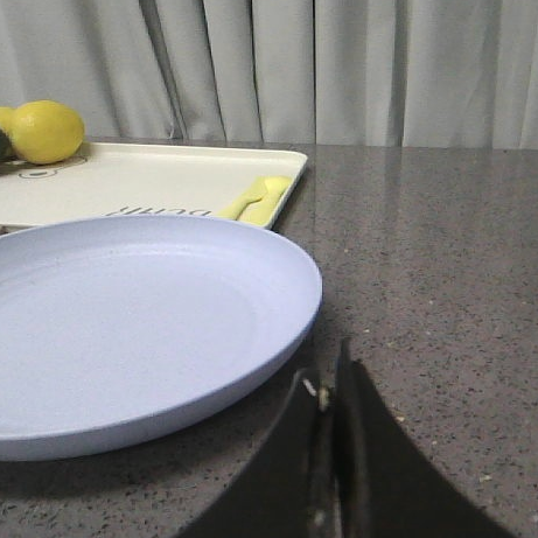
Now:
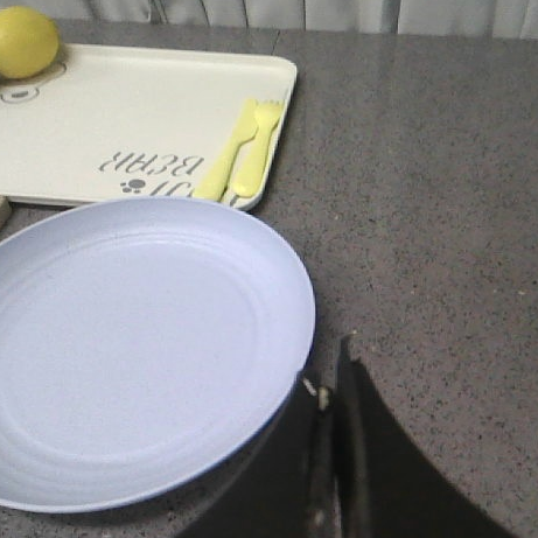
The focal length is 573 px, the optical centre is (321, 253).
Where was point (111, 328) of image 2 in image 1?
[90, 324]
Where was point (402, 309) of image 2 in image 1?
[420, 315]
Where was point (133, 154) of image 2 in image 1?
[140, 208]
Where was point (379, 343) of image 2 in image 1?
[396, 341]
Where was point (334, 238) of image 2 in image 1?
[343, 265]
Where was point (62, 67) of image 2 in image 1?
[83, 159]
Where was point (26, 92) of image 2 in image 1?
[44, 172]
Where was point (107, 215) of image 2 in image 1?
[105, 231]
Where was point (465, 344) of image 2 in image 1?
[495, 342]
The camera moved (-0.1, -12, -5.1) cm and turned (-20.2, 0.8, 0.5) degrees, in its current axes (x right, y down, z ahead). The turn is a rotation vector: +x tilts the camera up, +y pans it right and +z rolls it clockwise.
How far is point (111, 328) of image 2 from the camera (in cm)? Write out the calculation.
Same point in image 1: (90, 324)
Lens distortion: small
Without the rotation = (90, 324) rotated by (20.2, -0.8, -0.5) degrees = (76, 121)
Shift in y = 121 − 328 = -207 px
Pixels from centre = 121 − 253 = -132 px
Depth = (focal length × move down − pixels from centre × move ahead) / shift = (573 × (-12) − (-132) × (-5.1)) / (-207) = (-6876 − 673.2) / (-207) = -7549.2 / (-207) = 36.5 cm
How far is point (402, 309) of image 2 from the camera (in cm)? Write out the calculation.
Same point in image 1: (420, 315)
Lens distortion: small
Without the rotation = (420, 315) rotated by (20.2, -0.8, -0.5) degrees = (414, 109)
Shift in y = 109 − 309 = -200 px
Pixels from centre = 109 − 253 = -144 px
Depth = (focal length × move down − pixels from centre × move ahead) / shift = (573 × (-12) − (-144) × (-5.1)) / (-200) = (-6876 − 734.4) / (-200) = -7610.4 / (-200) = 38.1 cm
